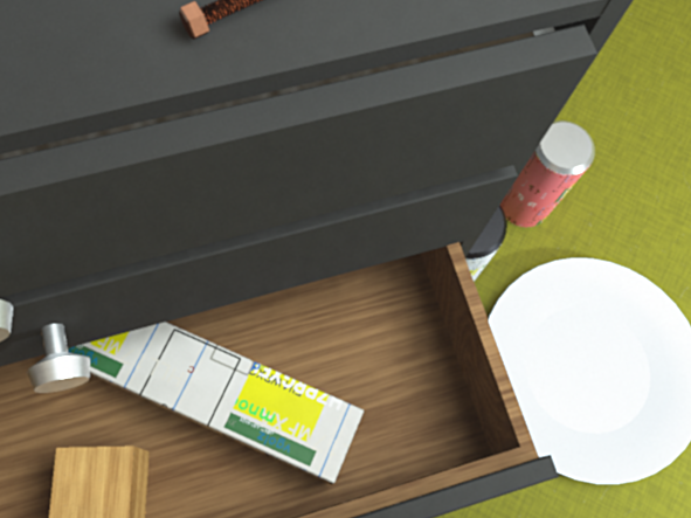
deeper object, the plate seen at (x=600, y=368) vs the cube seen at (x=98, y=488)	The plate
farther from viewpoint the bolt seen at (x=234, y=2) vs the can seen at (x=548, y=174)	The can
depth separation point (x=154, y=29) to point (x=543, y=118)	6.0cm
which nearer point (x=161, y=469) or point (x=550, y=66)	Point (x=550, y=66)
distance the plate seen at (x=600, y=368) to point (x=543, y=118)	47.7cm
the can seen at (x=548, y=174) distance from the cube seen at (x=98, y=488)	43.7cm
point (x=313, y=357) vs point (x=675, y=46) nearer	Point (x=313, y=357)
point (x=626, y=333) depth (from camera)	71.2cm
